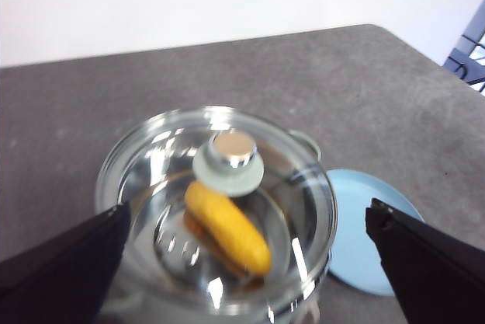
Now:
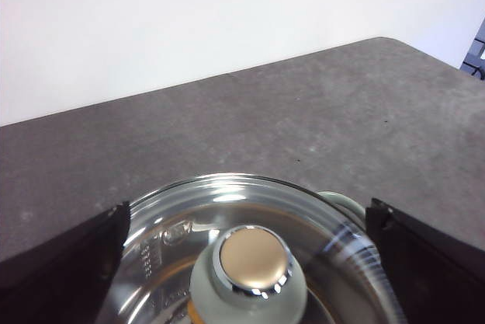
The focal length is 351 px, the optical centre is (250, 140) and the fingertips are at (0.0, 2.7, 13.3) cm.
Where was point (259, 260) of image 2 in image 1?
[236, 148]
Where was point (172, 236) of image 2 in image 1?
[178, 148]
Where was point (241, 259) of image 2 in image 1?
[226, 146]
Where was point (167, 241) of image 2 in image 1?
[174, 153]
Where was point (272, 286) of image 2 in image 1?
[242, 160]
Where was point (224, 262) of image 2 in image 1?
[216, 146]
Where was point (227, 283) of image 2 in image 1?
[216, 157]
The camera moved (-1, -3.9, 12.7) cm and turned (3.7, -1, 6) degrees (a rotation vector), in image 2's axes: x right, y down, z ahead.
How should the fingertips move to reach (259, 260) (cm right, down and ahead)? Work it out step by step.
Match in image 1: (236, 148)
Lens distortion: small
With the camera's turn undone = (236, 148) rotated by (-3.7, 1, -6) degrees = (244, 172)
Parallax in y = 172 - 260 = -88 px
Pixels from centre = 172 - 140 = 32 px
Depth = (focal length * move down - pixels from centre * move ahead) / parallax = (351 * (-3.9) - 32 * 12.7) / (-88) = (-1368.9 - 406.4) / (-88) = -1775.3 / (-88) = 20.2 cm
Right of the camera = (x - centre x) * depth / focal length = (259 - 250) * 20.2 / 351 = 0.5 cm
Down from the camera = (y - centre y) * depth / focal length = (260 - 140) * 20.2 / 351 = 6.9 cm
Offset = (right, down, depth) - fingertips = (0.5, 6.9, 20.2) - (0.0, 2.7, 13.3) = (0.5, 4.2, 6.9) cm
Between the fingers? no
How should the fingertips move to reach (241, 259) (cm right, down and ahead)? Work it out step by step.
Match in image 1: (226, 146)
Lens distortion: small
With the camera's turn undone = (226, 146) rotated by (-3.7, 1, -6) degrees = (234, 171)
Parallax in y = 171 - 259 = -88 px
Pixels from centre = 171 - 140 = 31 px
Depth = (focal length * move down - pixels from centre * move ahead) / parallax = (351 * (-3.9) - 31 * 12.7) / (-88) = (-1368.9 - 393.7) / (-88) = -1762.6 / (-88) = 20.0 cm
Right of the camera = (x - centre x) * depth / focal length = (241 - 250) * 20.0 / 351 = -0.5 cm
Down from the camera = (y - centre y) * depth / focal length = (259 - 140) * 20.0 / 351 = 6.8 cm
Offset = (right, down, depth) - fingertips = (-0.5, 6.8, 20.0) - (0.0, 2.7, 13.3) = (-0.5, 4.1, 6.7) cm
Between the fingers? no
